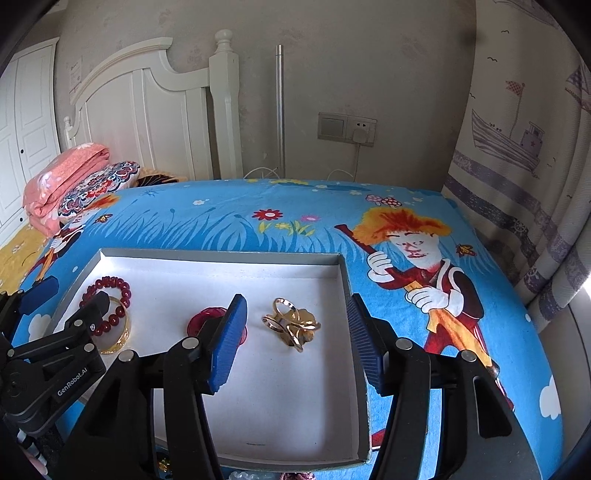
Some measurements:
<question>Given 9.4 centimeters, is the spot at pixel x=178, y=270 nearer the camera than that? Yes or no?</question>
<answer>no</answer>
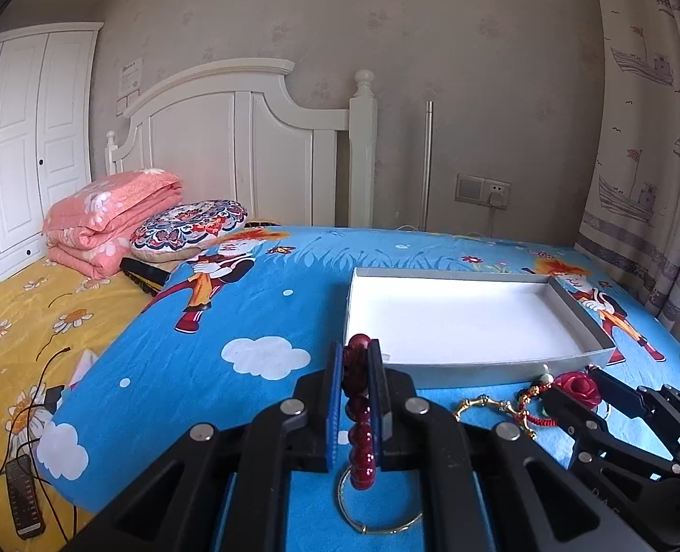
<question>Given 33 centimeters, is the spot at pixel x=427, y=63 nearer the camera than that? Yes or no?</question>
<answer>no</answer>
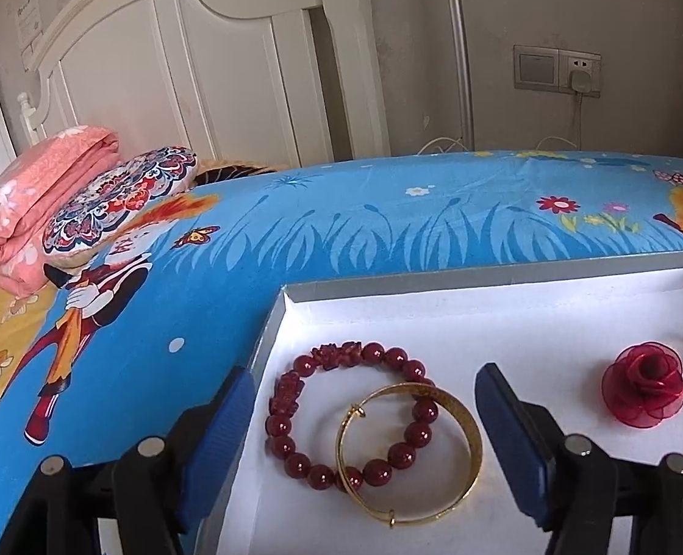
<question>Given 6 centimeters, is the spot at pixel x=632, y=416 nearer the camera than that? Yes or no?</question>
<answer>no</answer>
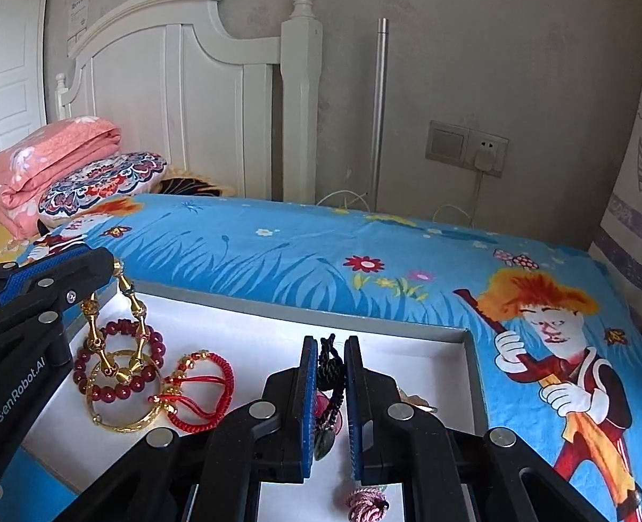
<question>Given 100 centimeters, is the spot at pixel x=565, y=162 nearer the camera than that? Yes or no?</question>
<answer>yes</answer>
